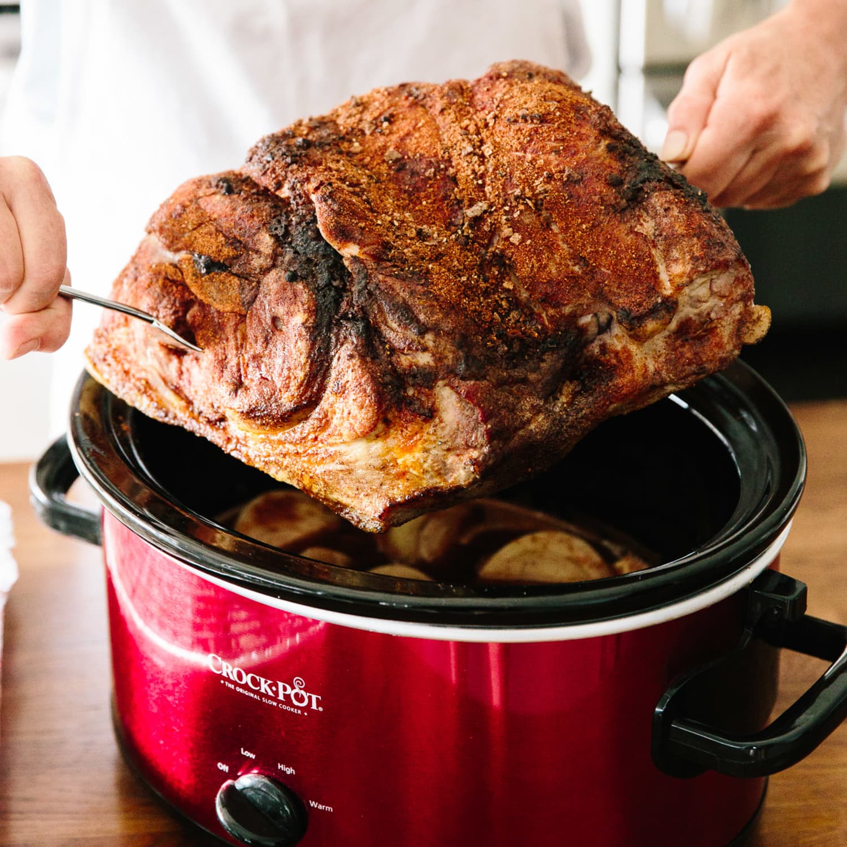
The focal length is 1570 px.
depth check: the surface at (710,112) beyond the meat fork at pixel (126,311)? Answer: Yes.
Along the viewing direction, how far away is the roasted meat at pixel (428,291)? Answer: 63.0 cm.
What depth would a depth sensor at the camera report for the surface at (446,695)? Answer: 61.1 cm.
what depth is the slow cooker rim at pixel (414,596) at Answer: 58.9 cm.
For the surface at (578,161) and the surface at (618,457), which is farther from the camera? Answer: The surface at (618,457).
